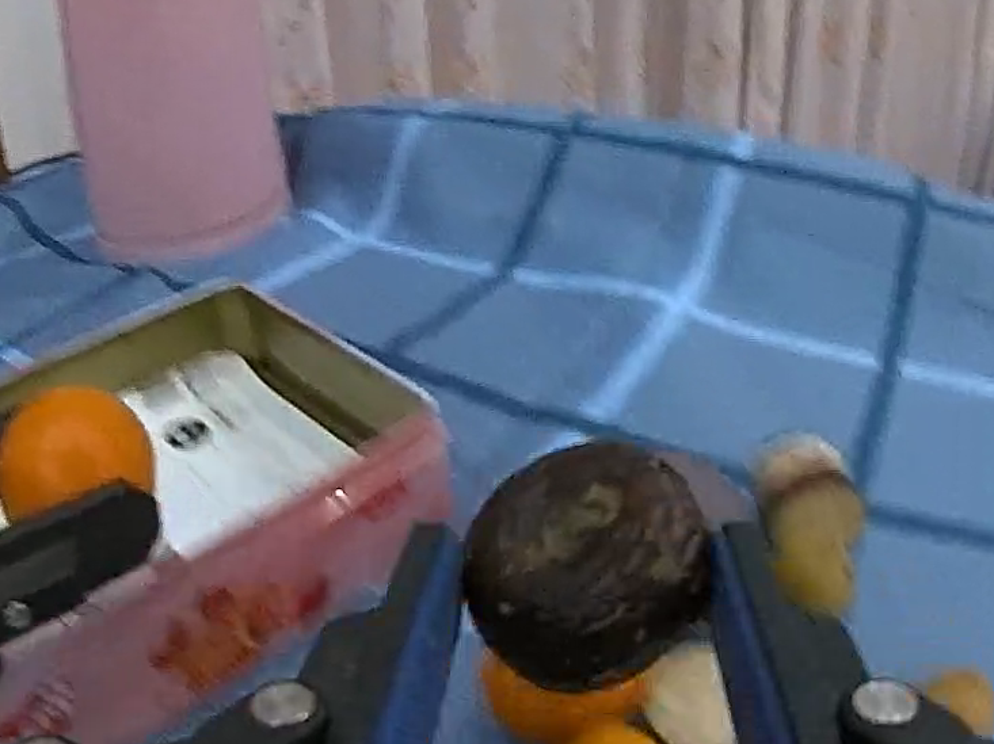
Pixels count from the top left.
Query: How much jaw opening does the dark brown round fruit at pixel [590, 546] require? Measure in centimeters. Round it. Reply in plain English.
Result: The physical width of the dark brown round fruit at pixel [590, 546] comes out to 4 centimeters.
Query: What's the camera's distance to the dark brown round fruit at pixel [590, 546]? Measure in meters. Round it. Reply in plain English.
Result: In camera coordinates, the dark brown round fruit at pixel [590, 546] has a depth of 0.11 meters.
